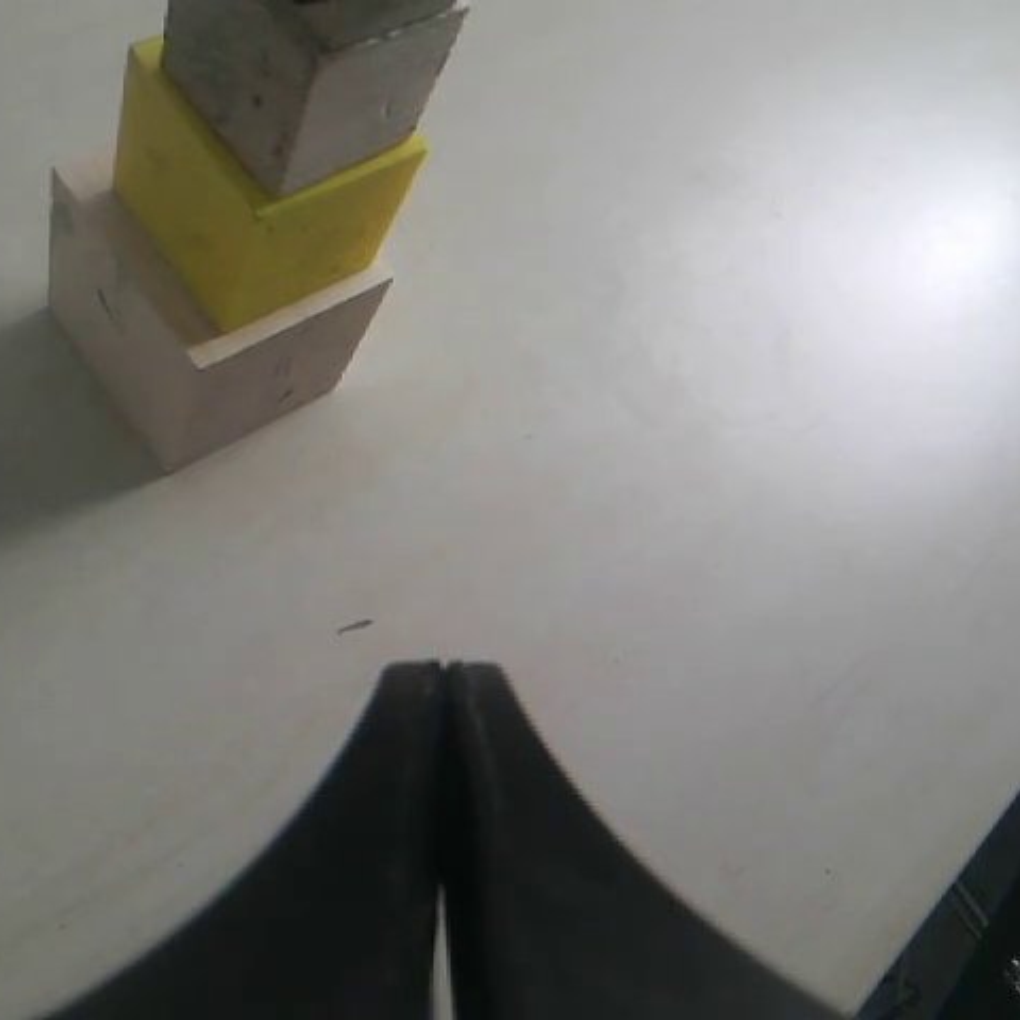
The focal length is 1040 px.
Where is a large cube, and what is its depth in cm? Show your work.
Location: (302, 107)
Edge pixels: (186, 95), (427, 101)
Size in the image = √((427 − 186)² + (101 − 95)²) = 241 px
Actual size ≈ 6.2 cm
Distance from the camera = focal length × actual size / size in the image = 1040 × 6.2 / 241 = 26.8 cm
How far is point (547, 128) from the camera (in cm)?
52.3
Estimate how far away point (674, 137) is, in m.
0.552
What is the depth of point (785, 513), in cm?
46.8
